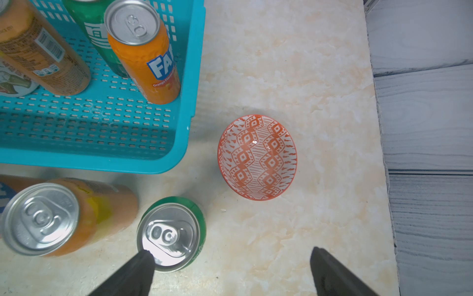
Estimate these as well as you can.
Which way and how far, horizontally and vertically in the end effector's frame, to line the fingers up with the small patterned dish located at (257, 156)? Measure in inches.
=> 1.5 in to the right and 1.4 in down
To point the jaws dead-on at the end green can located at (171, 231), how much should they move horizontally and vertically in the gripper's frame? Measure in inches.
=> 2.2 in to the left and 1.3 in down
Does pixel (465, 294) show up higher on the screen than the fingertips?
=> no
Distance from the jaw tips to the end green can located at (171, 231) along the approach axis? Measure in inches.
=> about 1.6 in
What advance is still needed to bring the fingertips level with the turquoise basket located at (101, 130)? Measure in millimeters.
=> about 184 mm
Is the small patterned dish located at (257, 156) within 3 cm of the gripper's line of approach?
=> no
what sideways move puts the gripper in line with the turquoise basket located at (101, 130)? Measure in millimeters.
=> 209 mm to the left
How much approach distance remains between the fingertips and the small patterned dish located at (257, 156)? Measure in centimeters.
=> about 18.7 cm
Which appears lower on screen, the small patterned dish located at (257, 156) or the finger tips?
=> the finger tips
